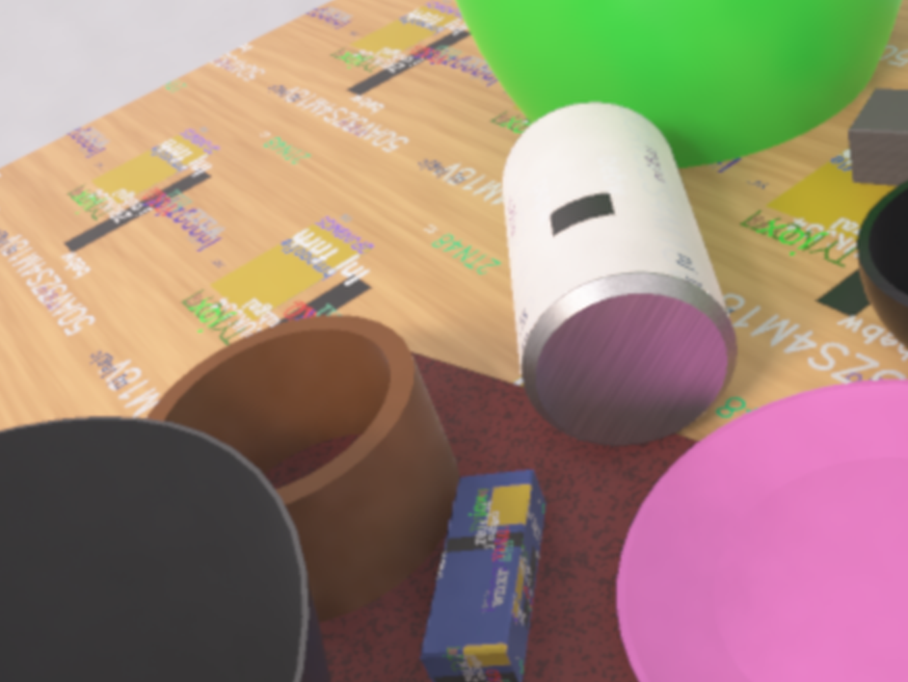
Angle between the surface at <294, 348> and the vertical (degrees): 0
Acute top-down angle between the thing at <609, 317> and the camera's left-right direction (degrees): 89
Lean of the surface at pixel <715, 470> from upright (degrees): 70
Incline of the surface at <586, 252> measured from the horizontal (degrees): 7
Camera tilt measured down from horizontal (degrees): 35
